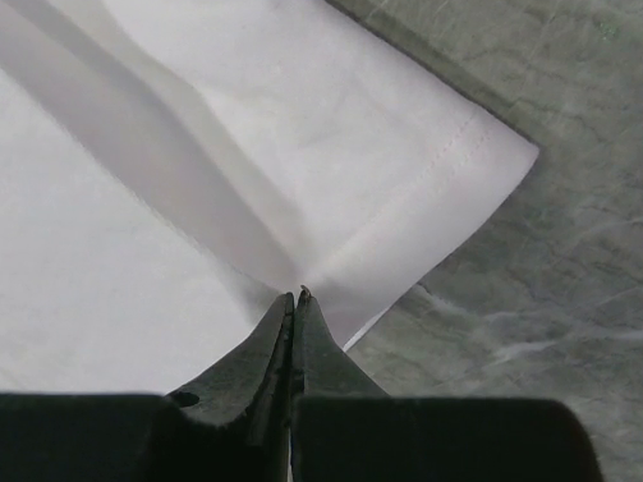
nearer the camera, pixel (610, 31) or pixel (7, 298) = Pixel (610, 31).
distance from pixel (569, 151) to pixel (619, 234) = 3 centimeters.
pixel (619, 234) depth value = 15 centimeters.
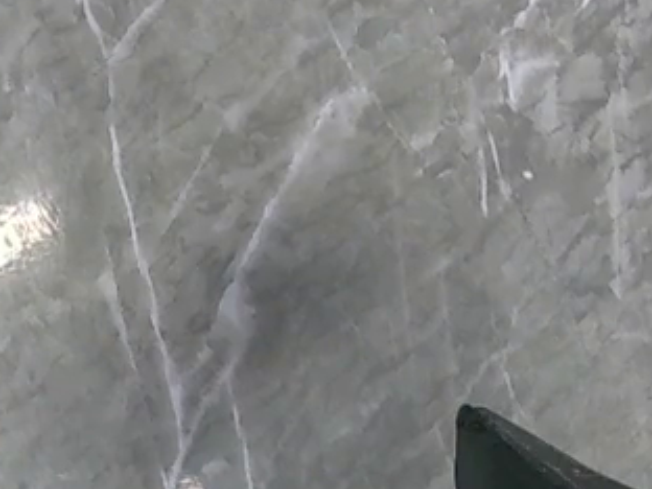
distance from pixel (5, 92) to pixel (266, 187) = 9 centimeters.
pixel (5, 92) depth value = 27 centimeters.
